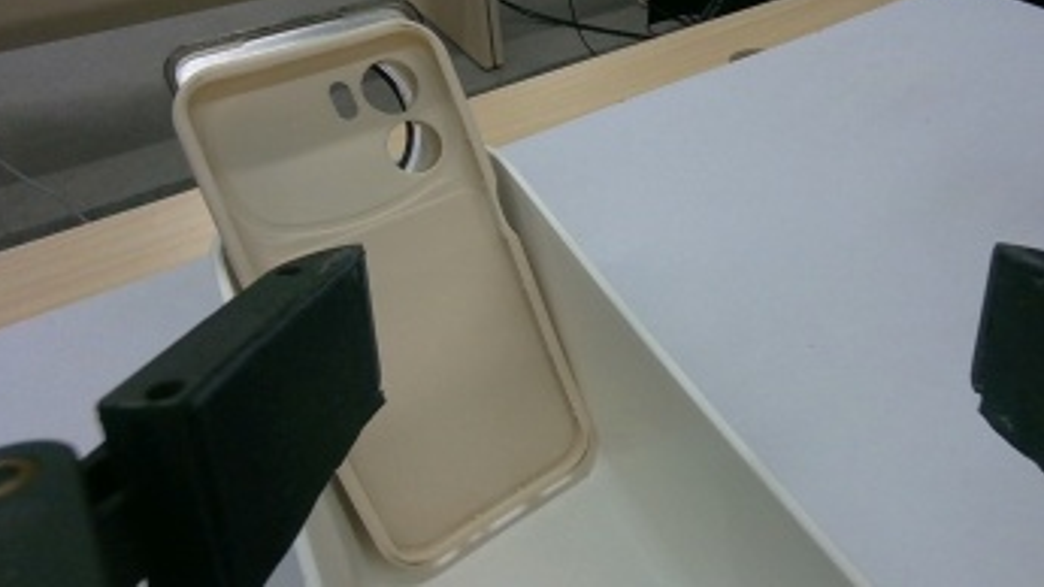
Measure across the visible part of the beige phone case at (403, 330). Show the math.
True size ≈ 17.7 cm
Opposite edges: (288, 28), (482, 536)
Size in the image = √((482 − 288)² + (536 − 28)²) = 544 px
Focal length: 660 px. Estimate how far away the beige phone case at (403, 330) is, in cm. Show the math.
Depth = focal length × true size / size in the image = 660 × 17.7 / 544 = 21.5 cm
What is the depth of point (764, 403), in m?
0.271
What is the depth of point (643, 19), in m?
2.001
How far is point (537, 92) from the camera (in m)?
0.494
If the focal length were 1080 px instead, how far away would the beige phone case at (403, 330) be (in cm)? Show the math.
Depth = focal length × true size / size in the image = 1080 × 17.7 / 544 = 35.1 cm
